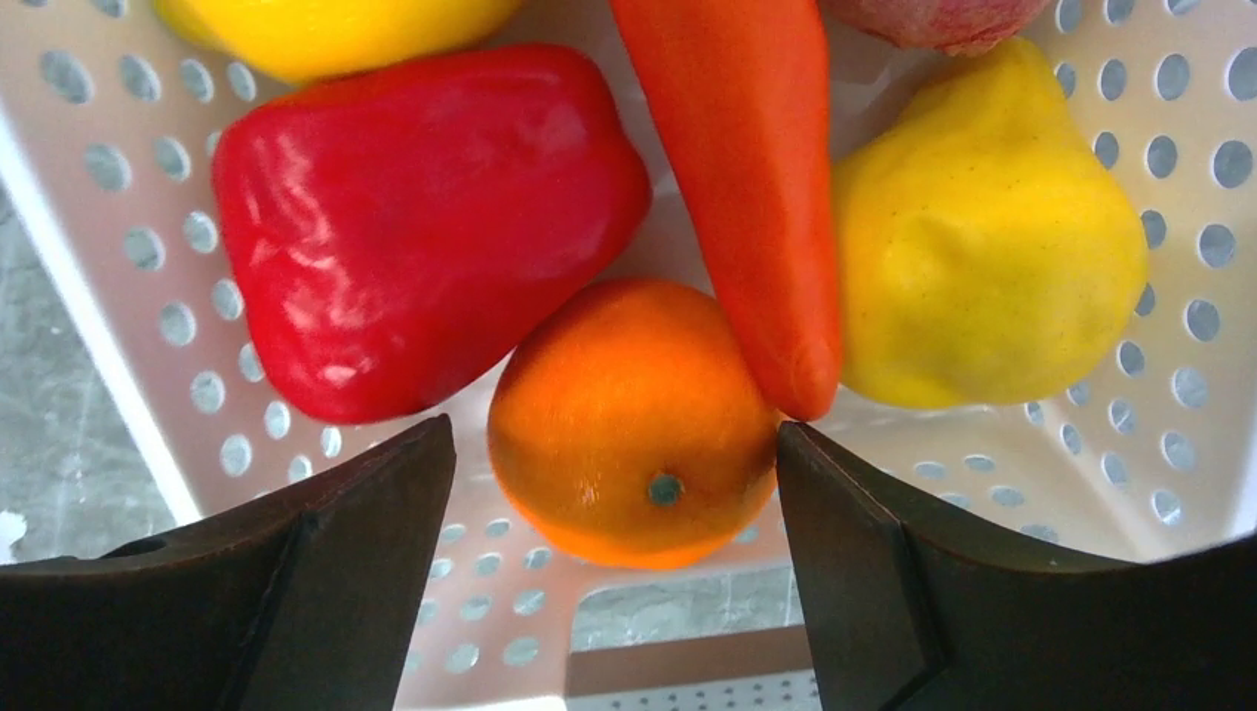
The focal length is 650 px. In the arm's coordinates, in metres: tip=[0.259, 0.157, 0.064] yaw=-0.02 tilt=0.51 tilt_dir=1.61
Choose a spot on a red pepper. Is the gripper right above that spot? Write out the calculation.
Red pepper: pixel (433, 184)
Spot straight below the gripper: (615, 433)
Gap right in the image ≈ -0.033 m
Gap up in the image ≈ 0.057 m
Image right, in the arm's axes = (cos(yaw), sin(yaw)) = (cos(-0.02), sin(-0.02)) = (1.000, -0.020)
Image up, in the arm's axes = (-sin(yaw), cos(yaw)) = (0.020, 1.000)
Move = gap right × image right + gap up × image up = -0.033 × (1.000, -0.020) + 0.057 × (0.020, 1.000) = (-0.032, 0.058) m
New position = tip + move = (0.259, 0.157) + (-0.032, 0.058) = (0.227, 0.215) m
Length of the move = √((-0.032)² + 0.058²) = 0.066 m
Lined up (within 0.02 m)? 0.066 ≥ 0.02, so no
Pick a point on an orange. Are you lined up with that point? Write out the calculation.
Orange: pixel (635, 421)
Spot straight below the gripper: (615, 433)
Gap right in the image ≈ 0.005 m
Gap up in the image ≈ 0.010 m
Image right, in the arm's axes = (cos(yaw), sin(yaw)) = (cos(-0.02), sin(-0.02)) = (1.000, -0.020)
Image up, in the arm's axes = (-sin(yaw), cos(yaw)) = (0.020, 1.000)
Move = gap right × image right + gap up × image up = 0.005 × (1.000, -0.020) + 0.010 × (0.020, 1.000) = (0.005, 0.010) m
New position = tip + move = (0.259, 0.157) + (0.005, 0.010) = (0.264, 0.167) m
Length of the move = √(0.005² + 0.010²) = 0.011 m
Lined up (within 0.02 m)? 0.011 < 0.02, so yes
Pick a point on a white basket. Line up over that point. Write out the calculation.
White basket: pixel (1110, 467)
Spot straight below the gripper: (615, 433)
Gap right in the image ≈ 0.120 m
Gap up in the image ≈ -0.012 m
Image right, in the arm's axes = (cos(yaw), sin(yaw)) = (cos(-0.02), sin(-0.02)) = (1.000, -0.020)
Image up, in the arm's axes = (-sin(yaw), cos(yaw)) = (0.020, 1.000)
Move = gap right × image right + gap up × image up = 0.120 × (1.000, -0.020) + (-0.012) × (0.020, 1.000) = (0.120, -0.014) m
New position = tip + move = (0.259, 0.157) + (0.120, -0.014) = (0.379, 0.143) m
Length of the move = √(0.120² + (-0.014)²) = 0.121 m
Lined up to begin with (within 0.02 m)? 0.121 ≥ 0.02, so no
